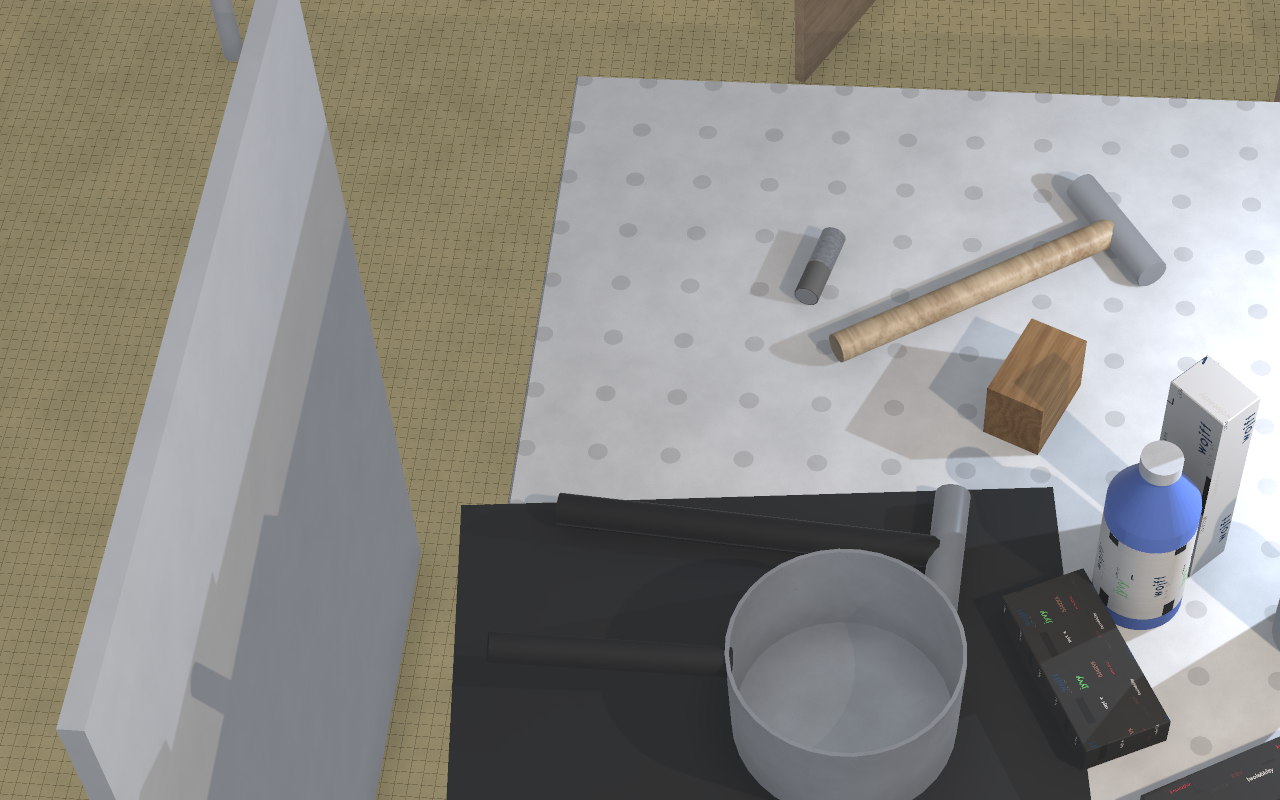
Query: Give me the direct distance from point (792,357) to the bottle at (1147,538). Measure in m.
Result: It's about 0.38 meters.
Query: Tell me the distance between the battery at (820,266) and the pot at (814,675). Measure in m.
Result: Approximately 0.38 meters.
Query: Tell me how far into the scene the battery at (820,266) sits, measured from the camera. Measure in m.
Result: That's 2.07 meters.
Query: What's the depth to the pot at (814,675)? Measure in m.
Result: Somewhere near 1.86 meters.
